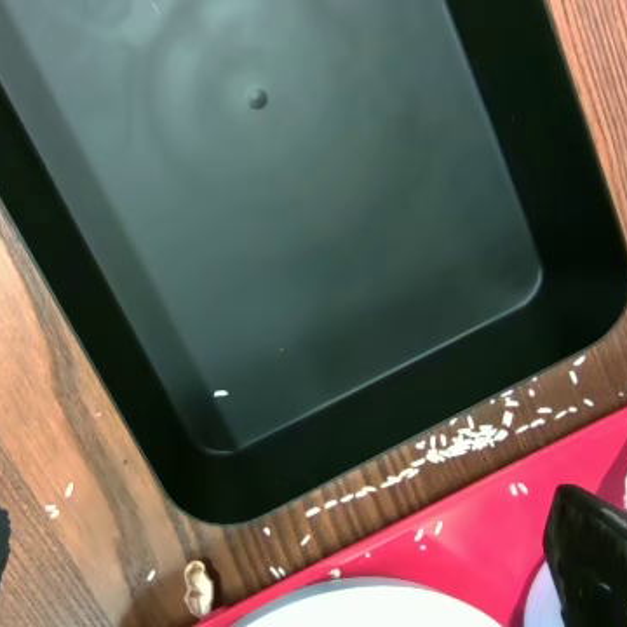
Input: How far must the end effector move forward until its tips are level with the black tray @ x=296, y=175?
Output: 0.152 meters
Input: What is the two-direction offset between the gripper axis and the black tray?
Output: right by 0.009 meters / up by 0.024 meters
